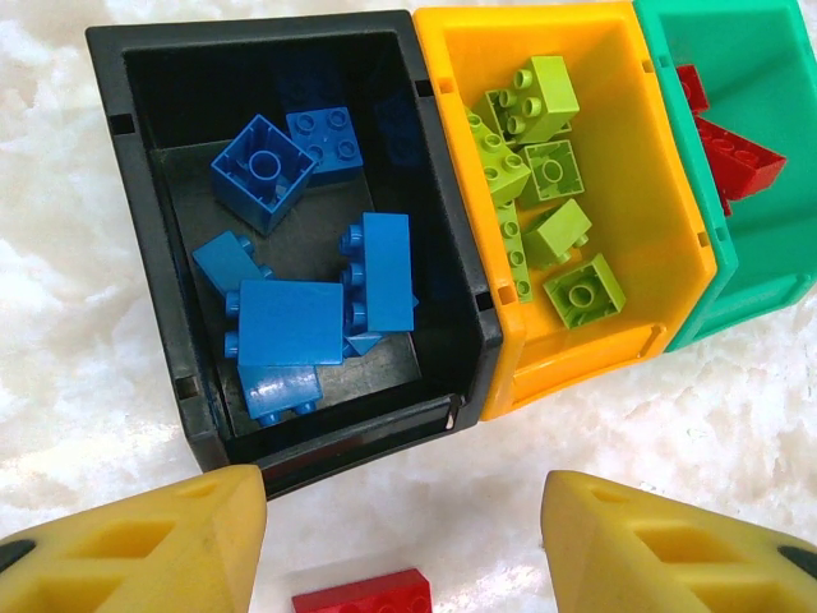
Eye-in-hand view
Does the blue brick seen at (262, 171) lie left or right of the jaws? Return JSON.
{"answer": "left"}
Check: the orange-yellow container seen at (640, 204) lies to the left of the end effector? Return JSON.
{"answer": false}
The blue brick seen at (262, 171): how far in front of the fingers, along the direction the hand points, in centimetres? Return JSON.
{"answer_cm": 15.4}
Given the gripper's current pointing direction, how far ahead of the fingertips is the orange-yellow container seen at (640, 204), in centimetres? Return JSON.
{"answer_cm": 18.9}
